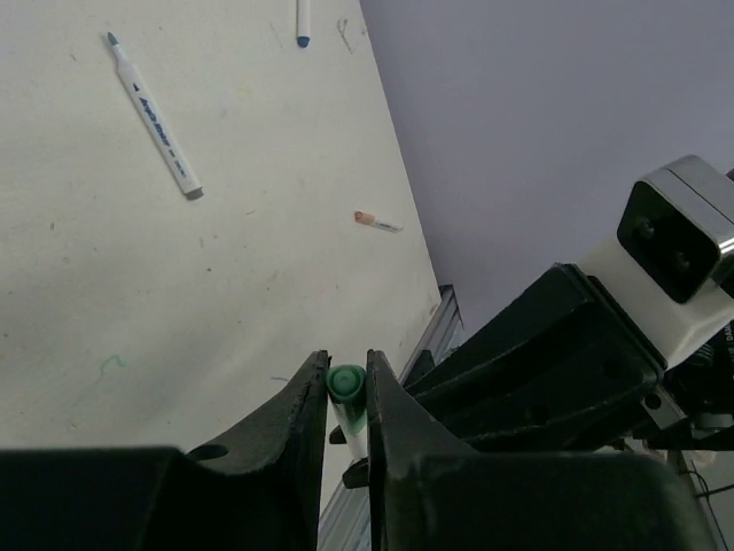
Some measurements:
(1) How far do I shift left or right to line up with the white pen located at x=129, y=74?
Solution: 5.8 in left.
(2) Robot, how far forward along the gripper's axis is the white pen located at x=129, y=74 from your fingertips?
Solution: 8.2 in.
